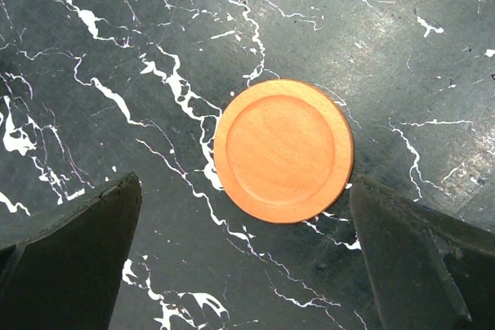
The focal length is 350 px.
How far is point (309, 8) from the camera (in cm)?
22.1
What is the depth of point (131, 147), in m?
0.266
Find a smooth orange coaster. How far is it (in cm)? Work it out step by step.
Pixel: (283, 150)
Edges: (283, 79), (283, 223)
Apparent size = 223 - 79 = 144 px
True size: about 8.9 cm
Depth = focal length * true size / apparent size = 350 * 8.9 / 144 = 21.6 cm
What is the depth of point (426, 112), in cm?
19.9
